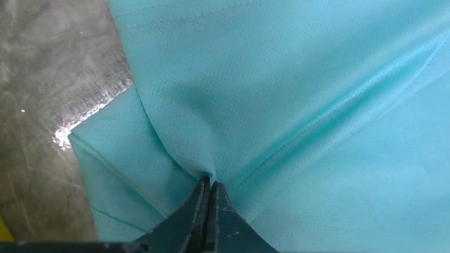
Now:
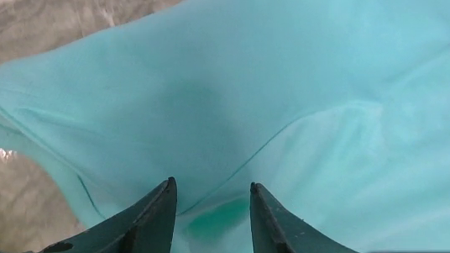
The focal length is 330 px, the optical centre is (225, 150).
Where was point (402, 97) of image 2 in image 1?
out of view
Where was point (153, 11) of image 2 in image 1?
out of view
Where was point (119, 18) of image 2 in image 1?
out of view
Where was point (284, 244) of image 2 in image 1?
on the gripper
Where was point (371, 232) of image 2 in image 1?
out of view
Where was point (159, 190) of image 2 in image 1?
on the gripper
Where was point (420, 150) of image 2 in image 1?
out of view
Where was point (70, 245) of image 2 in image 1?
on the gripper
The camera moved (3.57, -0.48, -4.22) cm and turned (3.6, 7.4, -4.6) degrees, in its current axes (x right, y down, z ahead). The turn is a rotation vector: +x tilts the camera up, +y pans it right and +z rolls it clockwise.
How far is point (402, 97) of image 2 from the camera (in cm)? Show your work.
Match in image 1: out of view, so can't triangulate
Estimated depth ≈ 25.1 cm
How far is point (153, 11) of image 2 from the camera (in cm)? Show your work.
Match in image 1: out of view, so can't triangulate
Estimated depth ≈ 19.1 cm
